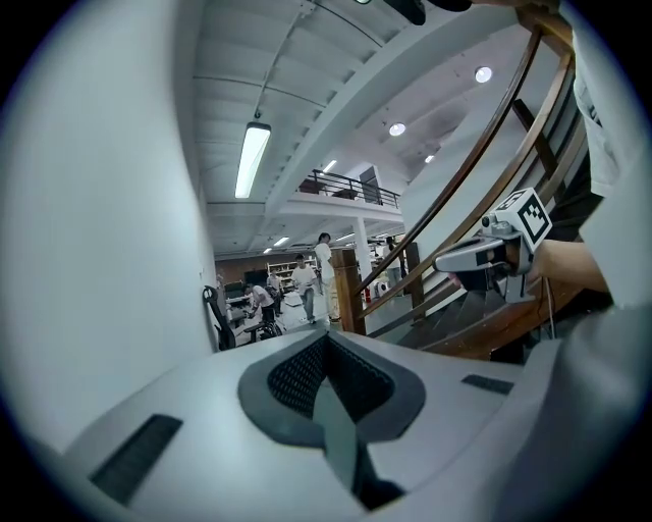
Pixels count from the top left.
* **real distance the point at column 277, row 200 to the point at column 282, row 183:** 1.5 ft
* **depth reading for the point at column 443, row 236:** 5.9 ft
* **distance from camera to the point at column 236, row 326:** 6.0 ft
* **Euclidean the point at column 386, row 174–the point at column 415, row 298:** 17.5 ft
